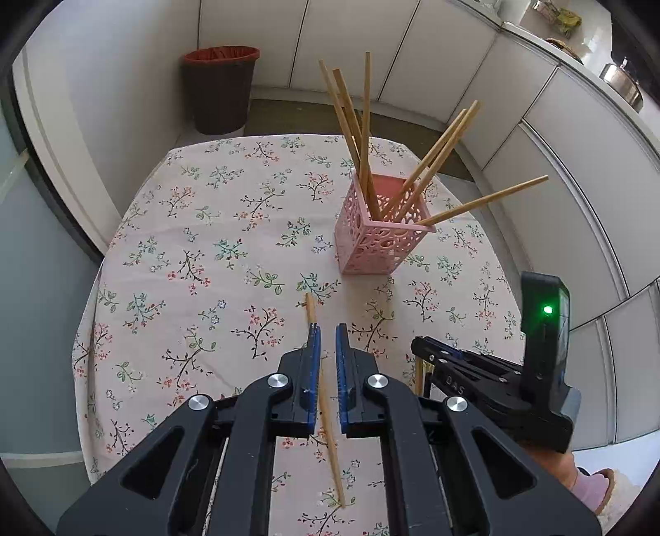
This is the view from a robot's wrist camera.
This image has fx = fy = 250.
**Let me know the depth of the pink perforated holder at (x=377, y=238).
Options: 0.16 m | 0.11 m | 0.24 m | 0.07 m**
0.24 m

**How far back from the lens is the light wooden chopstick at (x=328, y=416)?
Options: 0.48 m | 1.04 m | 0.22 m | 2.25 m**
0.22 m

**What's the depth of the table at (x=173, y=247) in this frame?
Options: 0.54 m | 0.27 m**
0.27 m

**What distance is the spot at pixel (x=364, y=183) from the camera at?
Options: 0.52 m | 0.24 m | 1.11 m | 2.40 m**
0.24 m

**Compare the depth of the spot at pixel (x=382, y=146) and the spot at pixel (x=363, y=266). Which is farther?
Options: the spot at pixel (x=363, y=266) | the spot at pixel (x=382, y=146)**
the spot at pixel (x=382, y=146)

